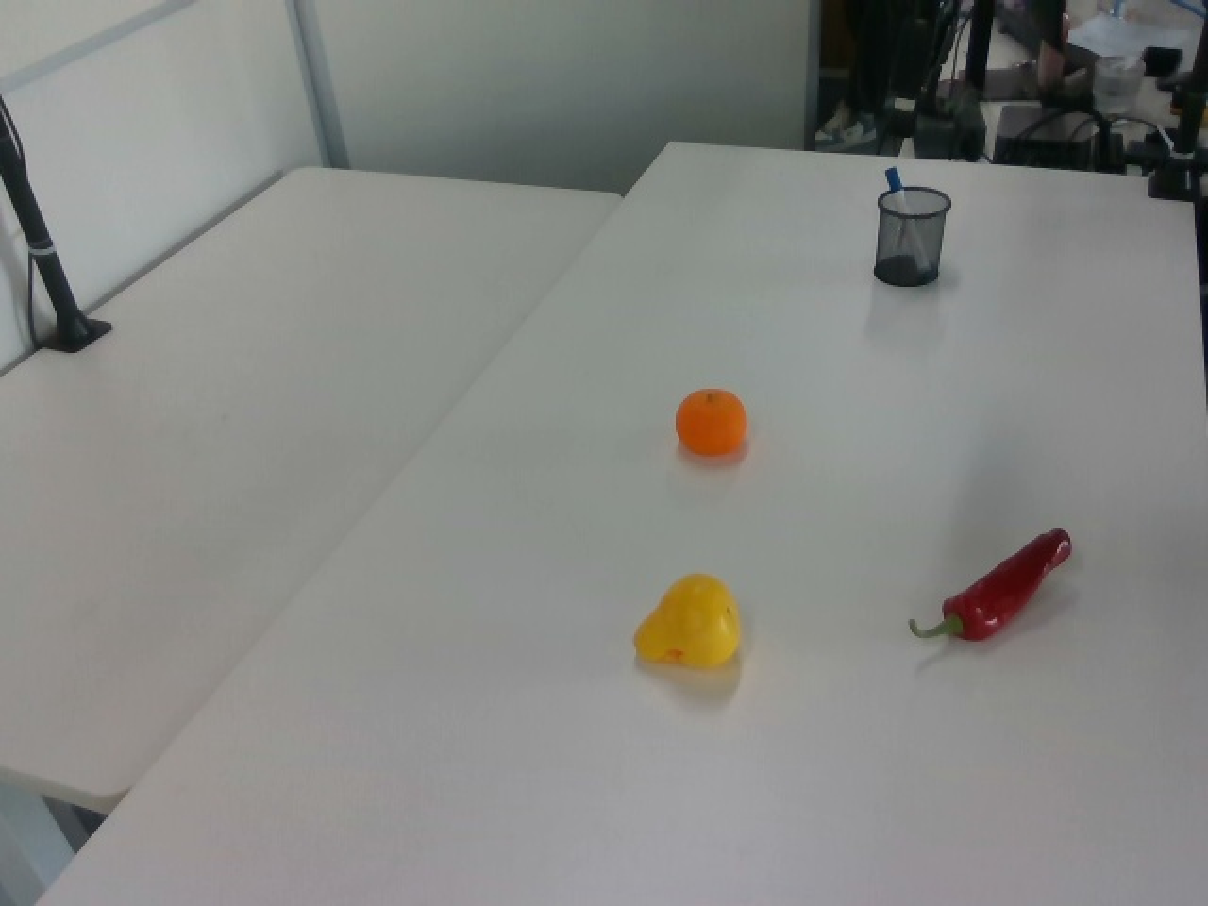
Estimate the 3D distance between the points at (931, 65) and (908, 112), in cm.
4.2
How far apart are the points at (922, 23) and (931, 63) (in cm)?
4.6
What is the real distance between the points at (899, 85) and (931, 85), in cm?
12.2
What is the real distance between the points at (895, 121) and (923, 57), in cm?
6.6
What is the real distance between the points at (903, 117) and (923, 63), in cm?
5.7
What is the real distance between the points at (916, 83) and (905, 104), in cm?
3.6
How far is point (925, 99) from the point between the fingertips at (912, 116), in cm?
4.3
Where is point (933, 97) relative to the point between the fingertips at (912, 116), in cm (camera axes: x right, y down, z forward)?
2.6, -2.5, 2.5
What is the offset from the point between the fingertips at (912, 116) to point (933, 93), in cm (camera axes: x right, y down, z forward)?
2.6, -2.8, 2.3
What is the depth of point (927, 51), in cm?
95.2
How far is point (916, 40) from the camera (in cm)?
95.2
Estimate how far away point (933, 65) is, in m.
0.98
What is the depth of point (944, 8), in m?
0.97
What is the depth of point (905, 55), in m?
0.96
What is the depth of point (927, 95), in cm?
108.3
